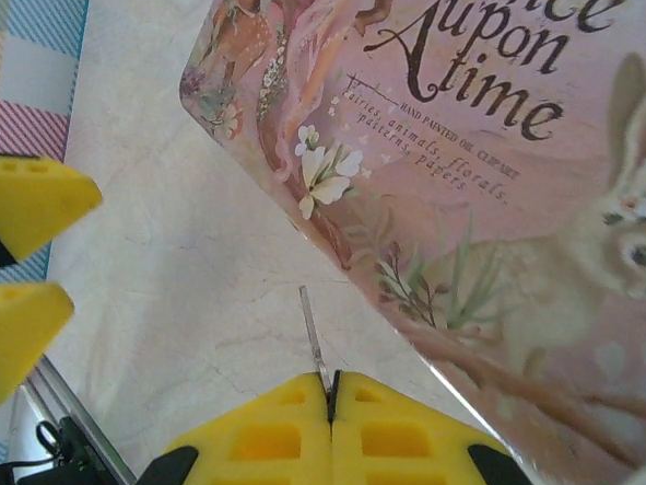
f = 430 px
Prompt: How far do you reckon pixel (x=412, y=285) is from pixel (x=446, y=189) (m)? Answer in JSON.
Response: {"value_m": 0.03}

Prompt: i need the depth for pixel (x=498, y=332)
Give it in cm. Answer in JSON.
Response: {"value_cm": 11}

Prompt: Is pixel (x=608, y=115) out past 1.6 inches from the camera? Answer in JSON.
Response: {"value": true}

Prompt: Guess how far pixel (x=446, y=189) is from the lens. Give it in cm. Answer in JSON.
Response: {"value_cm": 13}

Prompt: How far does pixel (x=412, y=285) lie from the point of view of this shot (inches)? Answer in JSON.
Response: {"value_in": 5}

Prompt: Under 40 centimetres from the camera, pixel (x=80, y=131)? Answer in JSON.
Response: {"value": false}

